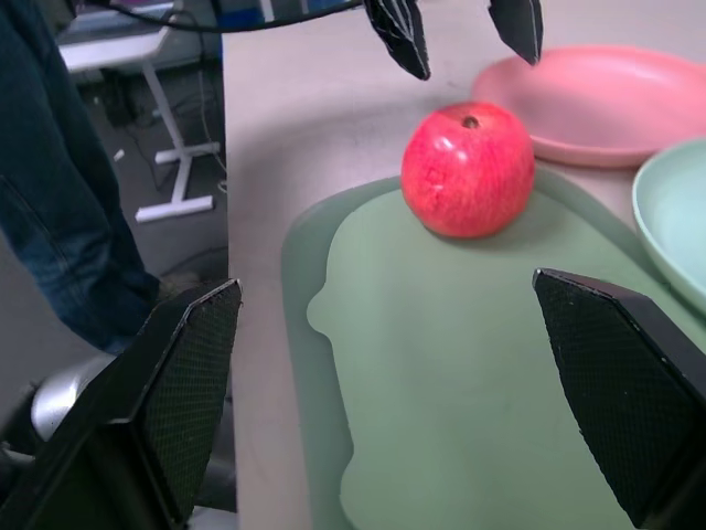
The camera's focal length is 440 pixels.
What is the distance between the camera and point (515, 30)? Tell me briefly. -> The depth of point (515, 30) is 262 millimeters.
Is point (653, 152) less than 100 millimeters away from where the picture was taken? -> no
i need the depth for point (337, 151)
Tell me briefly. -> Point (337, 151) is at a depth of 368 millimeters.
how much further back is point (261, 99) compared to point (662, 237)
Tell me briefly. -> Behind point (662, 237), at a greater camera distance, sits point (261, 99), by 223 millimeters.
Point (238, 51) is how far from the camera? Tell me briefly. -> The z-distance from the camera to point (238, 51) is 584 millimeters.
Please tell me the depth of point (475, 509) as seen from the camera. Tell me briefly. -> The camera is separated from point (475, 509) by 162 millimeters.
